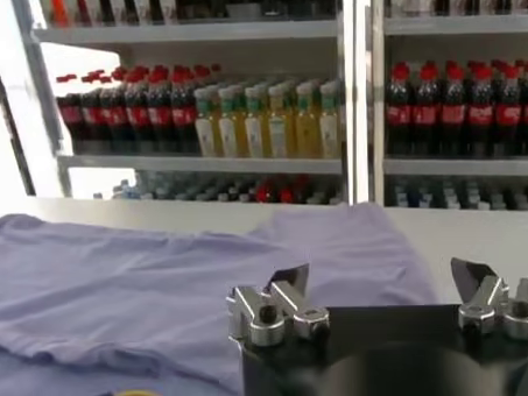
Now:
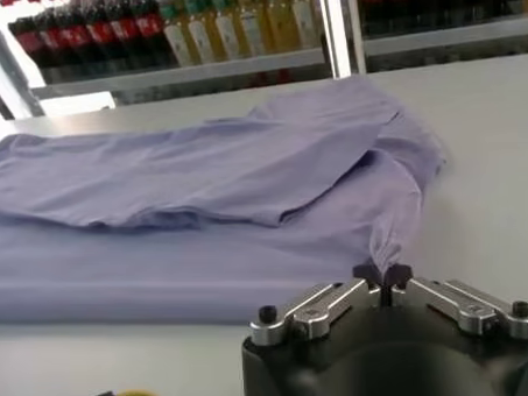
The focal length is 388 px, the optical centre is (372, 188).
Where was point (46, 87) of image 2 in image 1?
[74, 157]
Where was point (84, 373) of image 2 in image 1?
out of view
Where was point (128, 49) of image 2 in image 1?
[159, 134]
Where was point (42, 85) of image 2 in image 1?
[71, 154]
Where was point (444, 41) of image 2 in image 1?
[464, 171]
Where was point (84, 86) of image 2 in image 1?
[110, 161]
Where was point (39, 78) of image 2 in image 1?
[70, 148]
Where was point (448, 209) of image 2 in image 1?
out of view
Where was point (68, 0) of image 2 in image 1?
[117, 84]
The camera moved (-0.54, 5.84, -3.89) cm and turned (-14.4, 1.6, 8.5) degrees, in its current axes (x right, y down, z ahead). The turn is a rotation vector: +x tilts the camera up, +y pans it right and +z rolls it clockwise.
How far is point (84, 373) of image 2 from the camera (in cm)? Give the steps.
Same point in image 1: out of view, so can't triangulate
Estimated depth ≈ 21.3 cm
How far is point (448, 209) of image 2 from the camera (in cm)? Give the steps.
Same point in image 1: out of view, so can't triangulate
Estimated depth ≈ 28.5 cm
